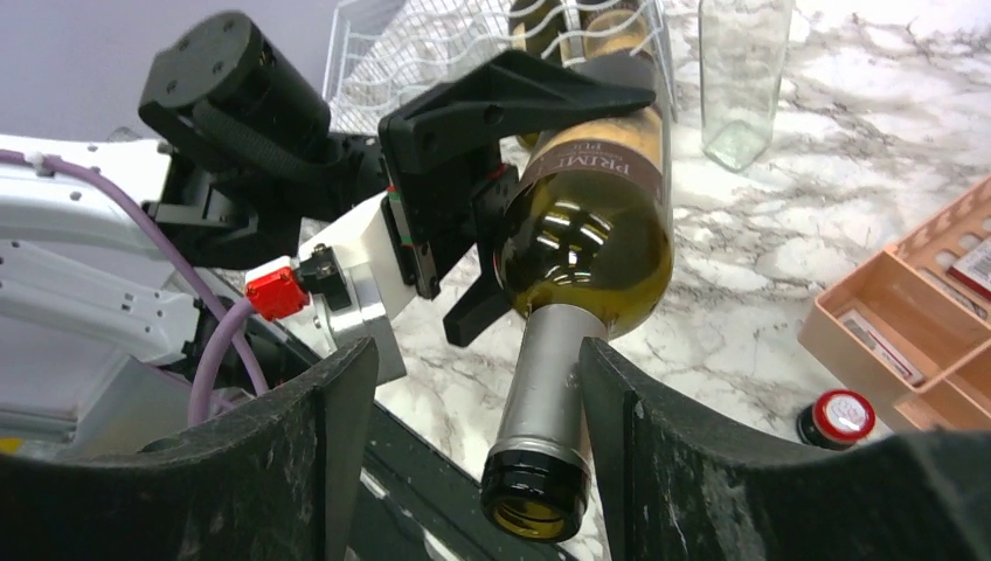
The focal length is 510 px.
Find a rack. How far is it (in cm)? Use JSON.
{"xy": [882, 286], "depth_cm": 38.6}
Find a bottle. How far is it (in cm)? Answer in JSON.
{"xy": [583, 246], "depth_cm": 18.3}
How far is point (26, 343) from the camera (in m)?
0.663
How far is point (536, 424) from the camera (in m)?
0.137
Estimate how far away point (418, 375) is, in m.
0.555
